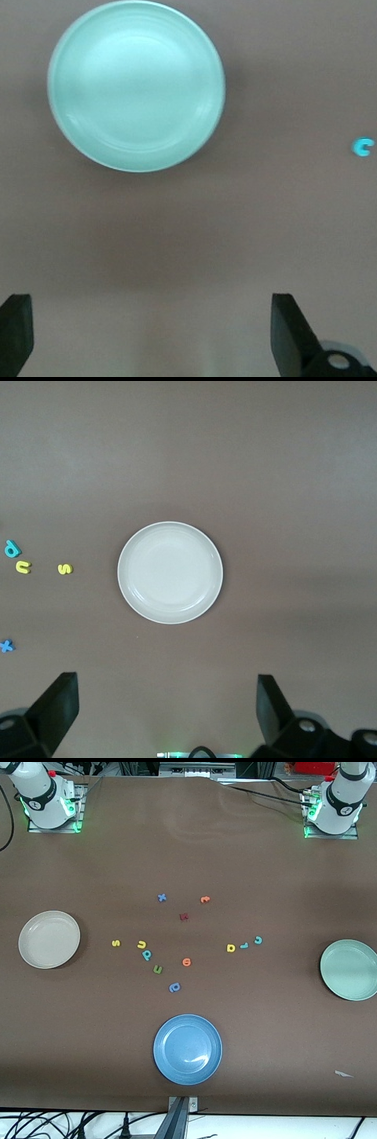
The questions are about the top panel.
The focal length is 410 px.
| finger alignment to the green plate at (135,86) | left 1.6 in and up 4.3 in |
